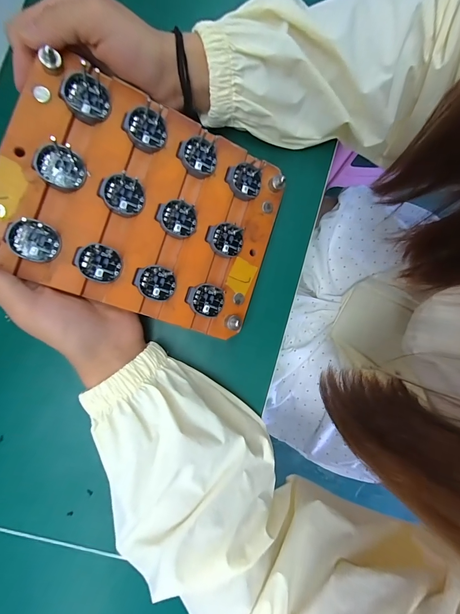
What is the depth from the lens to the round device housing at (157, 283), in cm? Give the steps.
Edge pixels: (133, 283), (176, 283)
Physical span across the view ~ 3.2 cm
Span in the image = 176 - 133 = 43 px
Focal length ~ 300 px
Distance = focal length * physical span / span in the image = 300 * 3.2 / 43 = 22.3 cm
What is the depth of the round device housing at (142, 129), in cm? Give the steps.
Edge pixels: (148, 104), (147, 153)
Physical span across the view ~ 3.5 cm
Span in the image = sqrt((148 - 147)**2 + (153 - 104)**2) = 49 px
Distance = focal length * physical span / span in the image = 300 * 3.5 / 49 = 21.4 cm
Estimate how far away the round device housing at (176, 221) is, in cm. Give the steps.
Edge pixels: (155, 219), (197, 219)
Physical span across the view ~ 3.1 cm
Span in the image = 197 - 155 = 42 px
Distance = focal length * physical span / span in the image = 300 * 3.1 / 42 = 22.1 cm
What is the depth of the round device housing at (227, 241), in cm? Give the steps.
Edge pixels: (205, 239), (243, 239)
Physical span across the view ~ 3.0 cm
Span in the image = 243 - 205 = 38 px
Distance = focal length * physical span / span in the image = 300 * 3.0 / 38 = 23.7 cm
